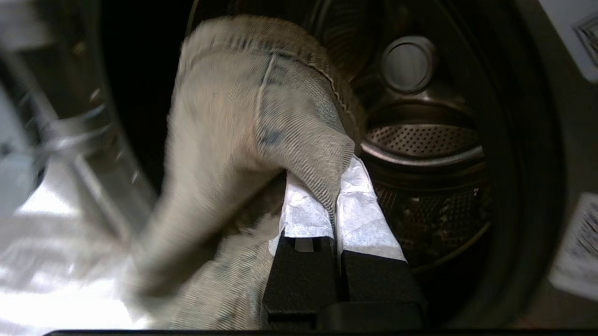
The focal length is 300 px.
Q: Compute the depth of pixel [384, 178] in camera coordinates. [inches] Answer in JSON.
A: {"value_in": 25.7}
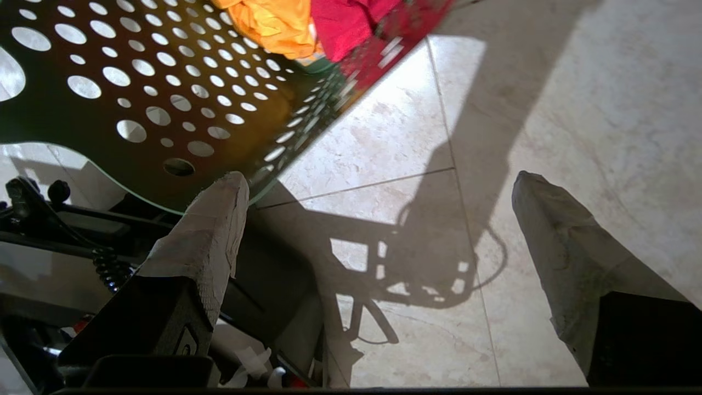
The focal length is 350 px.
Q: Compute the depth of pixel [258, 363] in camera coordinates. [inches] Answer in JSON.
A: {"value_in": 16.6}
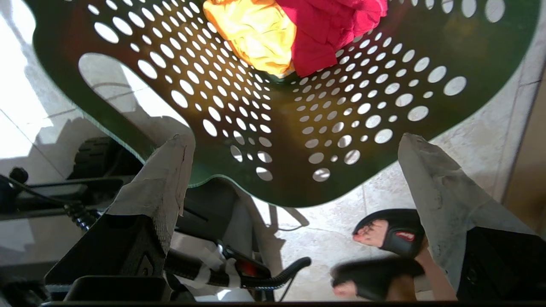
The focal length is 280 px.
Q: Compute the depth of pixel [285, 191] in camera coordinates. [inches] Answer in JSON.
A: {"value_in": 11.8}
